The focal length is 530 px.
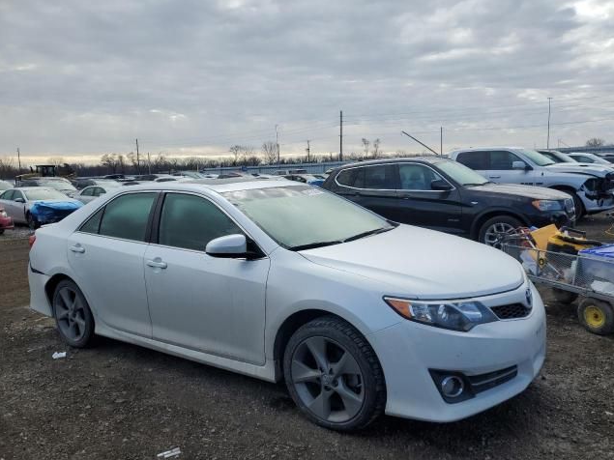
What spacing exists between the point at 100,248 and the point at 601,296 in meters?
4.40

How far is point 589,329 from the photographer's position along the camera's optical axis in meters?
4.87

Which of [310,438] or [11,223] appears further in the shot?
[11,223]

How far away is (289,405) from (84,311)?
87.7 inches

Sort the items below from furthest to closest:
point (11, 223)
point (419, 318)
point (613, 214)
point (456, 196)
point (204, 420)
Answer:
point (11, 223), point (456, 196), point (613, 214), point (204, 420), point (419, 318)

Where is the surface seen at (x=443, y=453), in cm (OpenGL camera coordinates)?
(77, -126, -300)

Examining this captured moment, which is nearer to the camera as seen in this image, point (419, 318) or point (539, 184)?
point (419, 318)

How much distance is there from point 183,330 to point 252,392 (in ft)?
2.26

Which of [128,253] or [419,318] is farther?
[128,253]

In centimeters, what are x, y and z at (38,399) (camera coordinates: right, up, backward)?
(-199, -126, -396)

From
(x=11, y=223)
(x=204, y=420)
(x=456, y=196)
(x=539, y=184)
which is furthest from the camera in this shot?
(x=11, y=223)

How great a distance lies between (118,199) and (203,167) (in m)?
72.8

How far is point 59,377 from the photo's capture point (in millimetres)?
4360

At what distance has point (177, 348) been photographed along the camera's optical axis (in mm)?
4057

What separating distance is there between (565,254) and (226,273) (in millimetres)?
3423

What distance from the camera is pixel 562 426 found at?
3266 mm

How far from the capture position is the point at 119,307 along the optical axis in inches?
175

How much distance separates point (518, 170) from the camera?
12665 millimetres

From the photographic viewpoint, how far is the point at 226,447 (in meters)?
3.17

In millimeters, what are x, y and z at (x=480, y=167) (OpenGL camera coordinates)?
(4198, 1513, -12954)

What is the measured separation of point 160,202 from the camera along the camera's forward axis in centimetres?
436

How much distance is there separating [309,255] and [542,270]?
123 inches

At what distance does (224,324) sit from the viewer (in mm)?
3701
